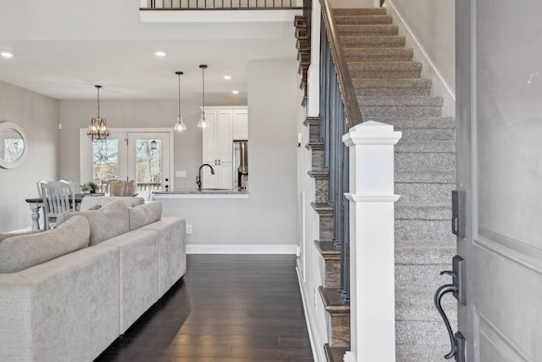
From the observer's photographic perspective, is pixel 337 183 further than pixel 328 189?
No

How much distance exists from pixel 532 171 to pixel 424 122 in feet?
8.50

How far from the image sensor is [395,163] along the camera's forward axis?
2.68 m

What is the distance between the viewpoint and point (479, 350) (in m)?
0.77

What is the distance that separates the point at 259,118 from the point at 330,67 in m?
3.33

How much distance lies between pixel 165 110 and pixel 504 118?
8296 millimetres

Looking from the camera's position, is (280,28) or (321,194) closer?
(321,194)

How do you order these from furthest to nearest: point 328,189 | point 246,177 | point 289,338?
point 246,177, point 289,338, point 328,189

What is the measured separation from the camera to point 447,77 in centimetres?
328

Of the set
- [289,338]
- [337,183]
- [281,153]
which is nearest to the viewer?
[337,183]

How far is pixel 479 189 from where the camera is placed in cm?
77

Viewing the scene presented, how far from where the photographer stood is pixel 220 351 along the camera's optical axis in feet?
8.49

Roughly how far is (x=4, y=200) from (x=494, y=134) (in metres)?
7.87

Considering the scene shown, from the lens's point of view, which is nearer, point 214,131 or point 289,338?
point 289,338

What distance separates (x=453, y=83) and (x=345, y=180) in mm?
2142

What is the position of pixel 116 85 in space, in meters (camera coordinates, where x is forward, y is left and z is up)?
(7.00, 2.79, 1.72)

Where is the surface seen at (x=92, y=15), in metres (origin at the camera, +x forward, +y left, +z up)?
(4.41, 2.04, 1.89)

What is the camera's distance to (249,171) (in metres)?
5.44

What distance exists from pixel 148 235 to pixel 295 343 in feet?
4.88

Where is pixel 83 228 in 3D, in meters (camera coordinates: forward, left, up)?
(2.51, 1.21, -0.31)

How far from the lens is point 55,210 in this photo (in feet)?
17.5

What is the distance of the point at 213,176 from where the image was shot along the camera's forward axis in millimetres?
7763

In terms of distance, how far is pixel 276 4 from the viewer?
5.38 meters
